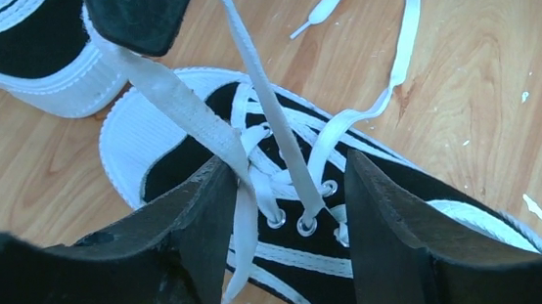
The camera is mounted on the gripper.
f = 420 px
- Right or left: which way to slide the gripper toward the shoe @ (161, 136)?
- Left.
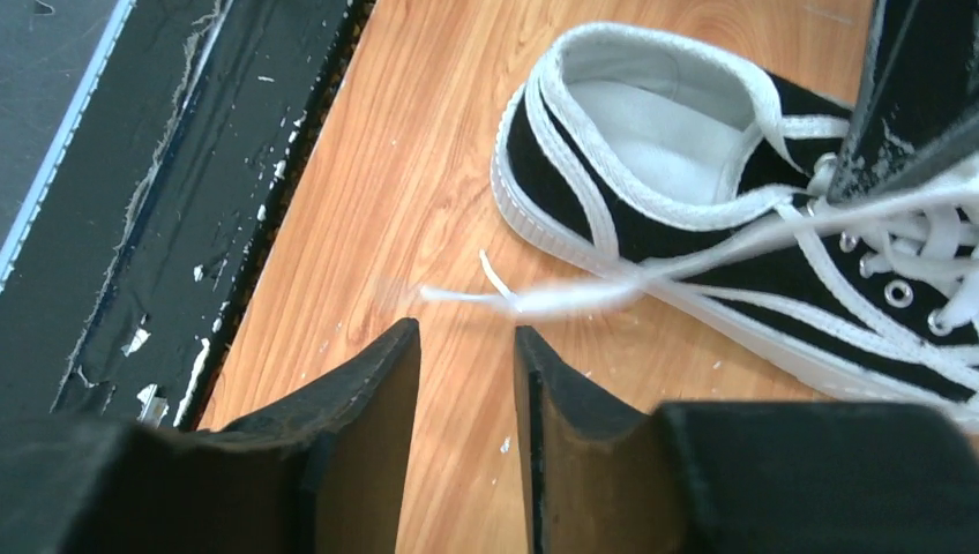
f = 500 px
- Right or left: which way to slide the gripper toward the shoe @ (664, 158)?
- Right.
